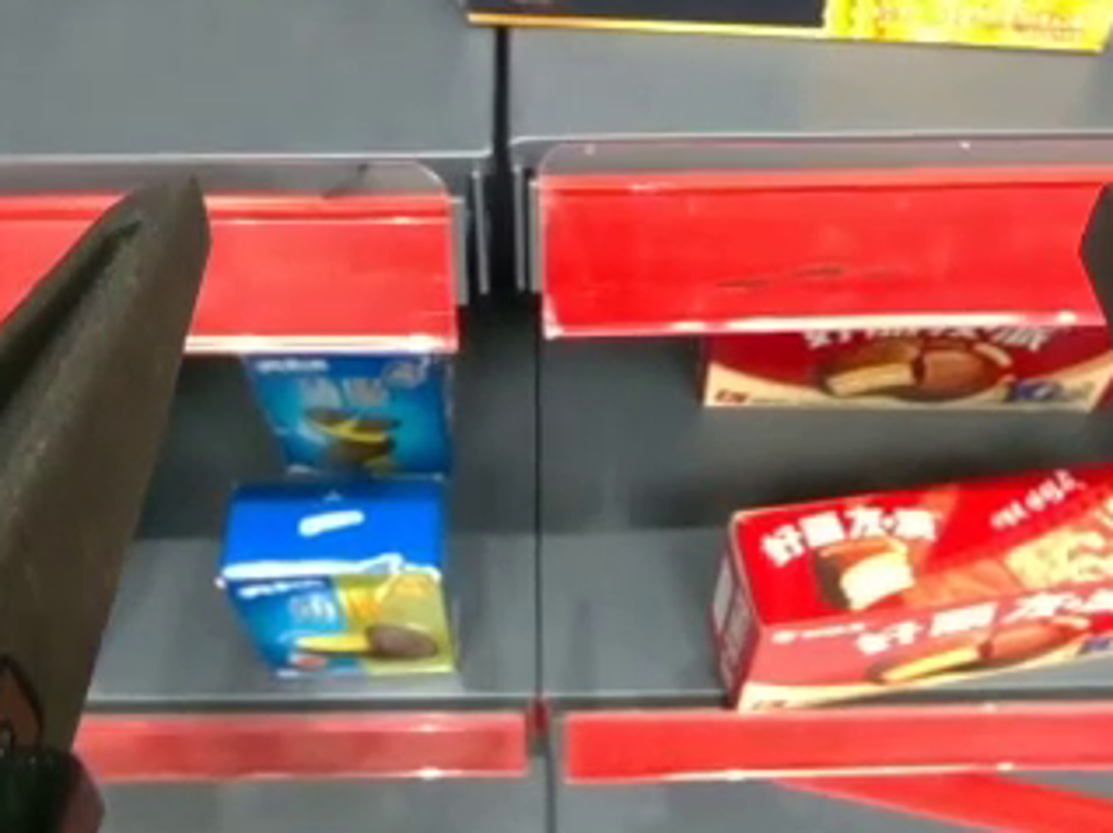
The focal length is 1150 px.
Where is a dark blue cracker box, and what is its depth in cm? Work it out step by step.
Pixel: (334, 561)
Endpoints: (222, 582), (442, 575)
Apparent size = sqrt((442 - 222)^2 + (582 - 575)^2) = 220 px
Real size: about 9.6 cm
Distance = focal length * real size / apparent size = 1150 * 9.6 / 220 = 50.2 cm
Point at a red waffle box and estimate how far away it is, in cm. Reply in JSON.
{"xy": [932, 586], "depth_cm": 51.2}
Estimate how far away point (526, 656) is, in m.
0.60
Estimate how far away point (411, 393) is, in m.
0.59
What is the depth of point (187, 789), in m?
0.61
